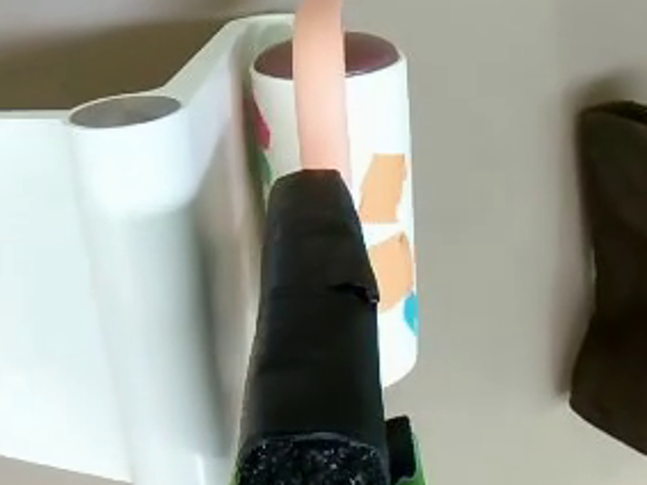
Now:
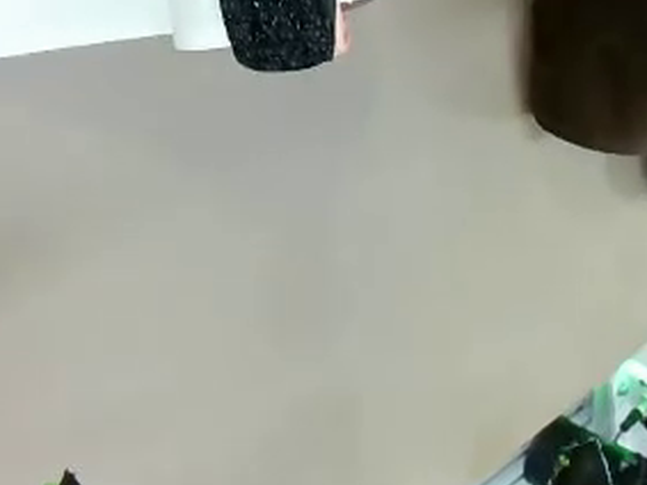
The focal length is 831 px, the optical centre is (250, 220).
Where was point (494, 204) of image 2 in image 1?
[523, 467]
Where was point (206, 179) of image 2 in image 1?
out of view
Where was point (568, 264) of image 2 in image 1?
out of view
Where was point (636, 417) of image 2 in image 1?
out of view
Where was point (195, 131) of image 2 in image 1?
hidden
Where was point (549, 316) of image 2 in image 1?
out of view
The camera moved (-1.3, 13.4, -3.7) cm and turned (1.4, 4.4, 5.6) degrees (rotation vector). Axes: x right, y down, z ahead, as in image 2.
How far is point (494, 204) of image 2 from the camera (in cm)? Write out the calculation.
In image 1: (523, 467)
Lens distortion: too large to triangulate
Depth ≈ 44.8 cm
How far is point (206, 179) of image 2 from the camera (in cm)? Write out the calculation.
In image 1: out of view, so can't triangulate
Depth ≈ 33.8 cm
